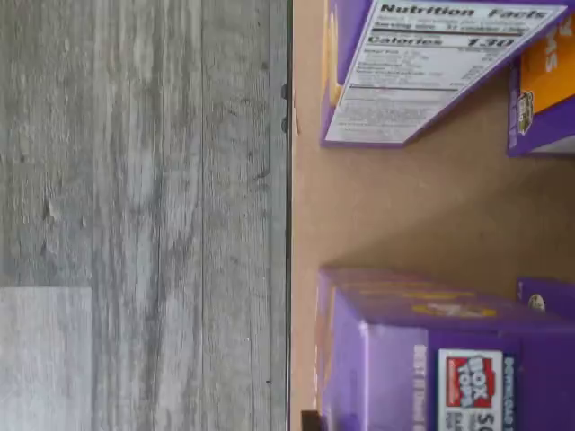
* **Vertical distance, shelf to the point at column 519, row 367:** 20 centimeters
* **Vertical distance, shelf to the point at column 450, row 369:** 20 centimeters
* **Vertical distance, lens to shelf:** 31 centimeters
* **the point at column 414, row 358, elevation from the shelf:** 20 centimeters
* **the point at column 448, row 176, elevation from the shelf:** 0 centimeters
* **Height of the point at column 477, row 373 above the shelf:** 20 centimeters
